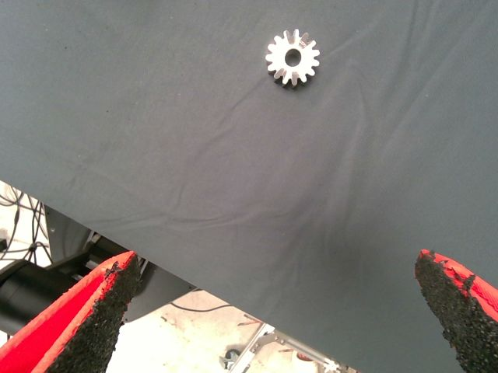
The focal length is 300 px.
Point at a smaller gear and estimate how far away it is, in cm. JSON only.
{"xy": [291, 56], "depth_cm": 29.6}
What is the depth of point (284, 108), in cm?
32.6
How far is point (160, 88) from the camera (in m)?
0.325
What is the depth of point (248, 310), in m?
0.385
